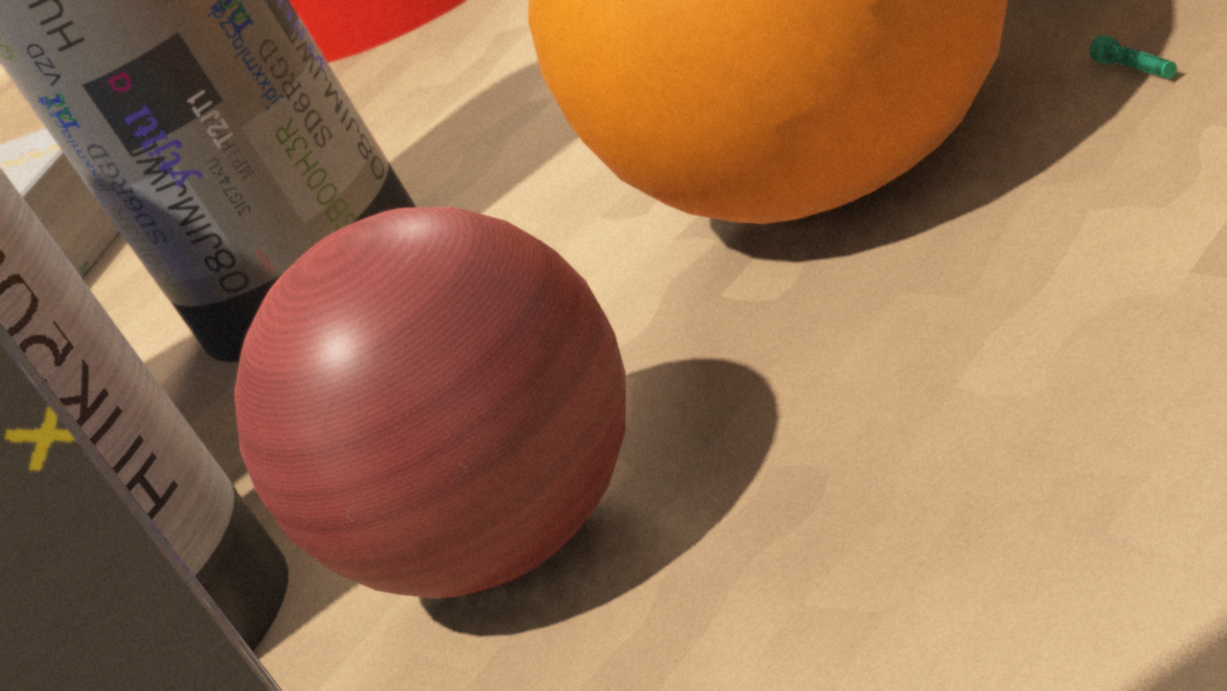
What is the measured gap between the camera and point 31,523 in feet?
0.36

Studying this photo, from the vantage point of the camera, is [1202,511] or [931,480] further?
[931,480]

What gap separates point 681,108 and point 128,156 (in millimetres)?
127

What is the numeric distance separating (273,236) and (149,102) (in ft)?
0.12

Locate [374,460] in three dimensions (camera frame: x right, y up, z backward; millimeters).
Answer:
(-32, -15, -265)

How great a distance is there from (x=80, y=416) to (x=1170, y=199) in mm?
164

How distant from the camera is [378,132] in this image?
480mm

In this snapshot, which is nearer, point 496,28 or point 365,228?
point 365,228

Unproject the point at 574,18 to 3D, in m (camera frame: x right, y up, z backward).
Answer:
(-0.006, 0.051, -0.313)

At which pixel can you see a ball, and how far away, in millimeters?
(430, 402), 264 millimeters

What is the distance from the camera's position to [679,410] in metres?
0.32

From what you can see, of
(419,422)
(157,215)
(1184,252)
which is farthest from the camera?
(157,215)

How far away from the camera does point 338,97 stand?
40.3 centimetres

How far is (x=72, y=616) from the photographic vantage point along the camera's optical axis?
114 mm

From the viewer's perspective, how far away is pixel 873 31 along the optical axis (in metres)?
0.30

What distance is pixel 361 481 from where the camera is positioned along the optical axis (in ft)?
0.88

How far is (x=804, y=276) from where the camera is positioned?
0.33 m

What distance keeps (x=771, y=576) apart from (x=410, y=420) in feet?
0.17
